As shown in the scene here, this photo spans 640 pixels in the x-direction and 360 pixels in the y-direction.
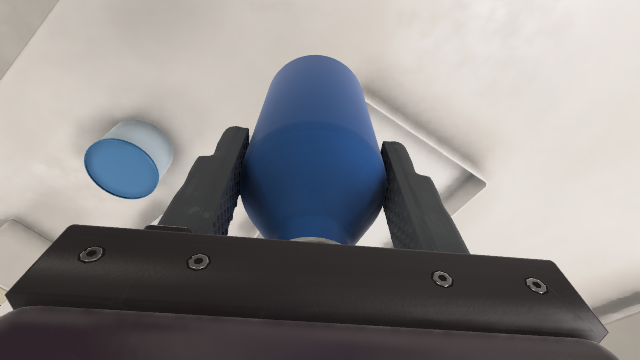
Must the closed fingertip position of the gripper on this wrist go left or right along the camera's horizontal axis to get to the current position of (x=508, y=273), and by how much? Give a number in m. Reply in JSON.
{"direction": "right", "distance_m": 0.044}

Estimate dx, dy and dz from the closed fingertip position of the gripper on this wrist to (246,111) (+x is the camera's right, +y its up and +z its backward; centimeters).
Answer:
(-11.1, 9.3, -37.2)

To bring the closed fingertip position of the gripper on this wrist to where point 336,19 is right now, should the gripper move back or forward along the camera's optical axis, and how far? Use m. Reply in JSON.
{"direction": "forward", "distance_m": 0.299}

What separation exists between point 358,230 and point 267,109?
0.073 meters

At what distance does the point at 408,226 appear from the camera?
11.2cm

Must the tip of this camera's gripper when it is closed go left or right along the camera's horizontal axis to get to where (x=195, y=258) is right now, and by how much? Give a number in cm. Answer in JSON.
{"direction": "left", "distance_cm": 2.3}

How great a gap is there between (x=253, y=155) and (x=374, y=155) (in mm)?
46

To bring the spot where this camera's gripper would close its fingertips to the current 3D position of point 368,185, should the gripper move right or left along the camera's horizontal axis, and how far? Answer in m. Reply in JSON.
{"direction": "right", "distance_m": 0.020}

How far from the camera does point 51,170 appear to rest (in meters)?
0.597

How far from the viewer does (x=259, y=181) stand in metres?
0.126

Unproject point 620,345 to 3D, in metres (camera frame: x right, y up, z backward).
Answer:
(0.626, -0.345, -0.723)

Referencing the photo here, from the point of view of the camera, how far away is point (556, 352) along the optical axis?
60 mm

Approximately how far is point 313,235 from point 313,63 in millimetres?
119

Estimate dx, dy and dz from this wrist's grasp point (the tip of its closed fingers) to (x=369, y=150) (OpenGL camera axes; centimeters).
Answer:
(2.1, -0.2, 3.2)

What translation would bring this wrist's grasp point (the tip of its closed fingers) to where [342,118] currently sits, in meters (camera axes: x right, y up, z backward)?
(0.011, 0.011, 0.027)

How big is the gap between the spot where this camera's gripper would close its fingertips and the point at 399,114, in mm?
389

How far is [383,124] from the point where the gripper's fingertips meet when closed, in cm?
40.1

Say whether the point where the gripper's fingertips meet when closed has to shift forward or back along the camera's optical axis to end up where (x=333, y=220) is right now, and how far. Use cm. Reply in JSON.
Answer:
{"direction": "back", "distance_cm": 5.1}

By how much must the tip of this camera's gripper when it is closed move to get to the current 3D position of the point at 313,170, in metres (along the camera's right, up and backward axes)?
(0.000, -0.010, 0.045)

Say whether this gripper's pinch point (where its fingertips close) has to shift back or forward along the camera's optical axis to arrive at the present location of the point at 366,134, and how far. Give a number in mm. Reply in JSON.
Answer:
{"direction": "back", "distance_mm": 24}
